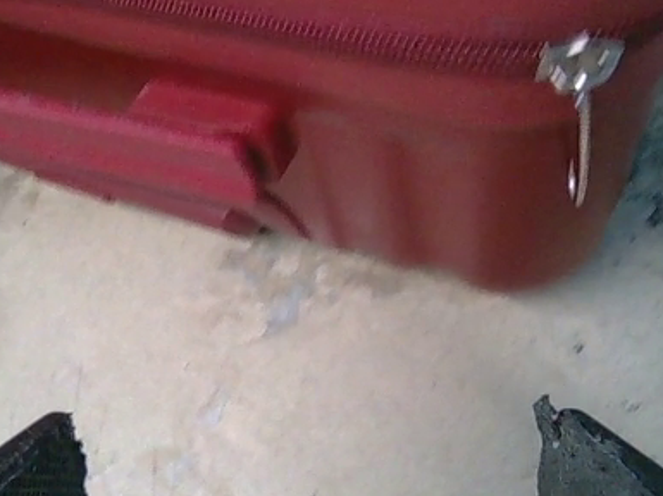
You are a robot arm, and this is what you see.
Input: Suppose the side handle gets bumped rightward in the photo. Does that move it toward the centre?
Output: Yes
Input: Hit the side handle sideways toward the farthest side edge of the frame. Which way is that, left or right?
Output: Right
